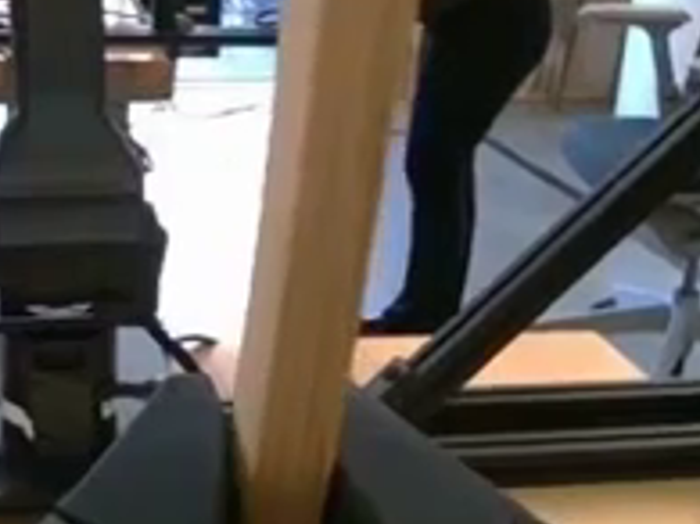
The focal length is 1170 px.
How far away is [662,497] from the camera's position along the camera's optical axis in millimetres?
592

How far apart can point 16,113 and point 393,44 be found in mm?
439

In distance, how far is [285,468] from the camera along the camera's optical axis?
8.5 centimetres

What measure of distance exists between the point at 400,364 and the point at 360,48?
0.494 meters

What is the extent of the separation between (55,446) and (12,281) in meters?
0.086

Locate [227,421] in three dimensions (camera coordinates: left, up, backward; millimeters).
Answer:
(10, -13, -92)

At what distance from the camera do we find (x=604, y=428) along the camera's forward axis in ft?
2.049

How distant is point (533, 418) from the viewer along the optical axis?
62.4 centimetres

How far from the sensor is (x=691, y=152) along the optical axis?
553mm

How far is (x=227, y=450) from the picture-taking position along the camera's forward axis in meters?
0.087

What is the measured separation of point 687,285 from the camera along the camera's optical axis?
266.1 cm

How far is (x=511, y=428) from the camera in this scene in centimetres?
61.8

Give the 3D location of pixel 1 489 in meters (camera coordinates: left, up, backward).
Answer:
(0.154, -0.101, -0.501)

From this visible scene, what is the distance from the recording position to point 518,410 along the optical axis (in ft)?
2.042

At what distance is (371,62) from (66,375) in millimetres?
469

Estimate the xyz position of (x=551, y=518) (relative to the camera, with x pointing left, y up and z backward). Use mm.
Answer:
(-89, -118, -563)
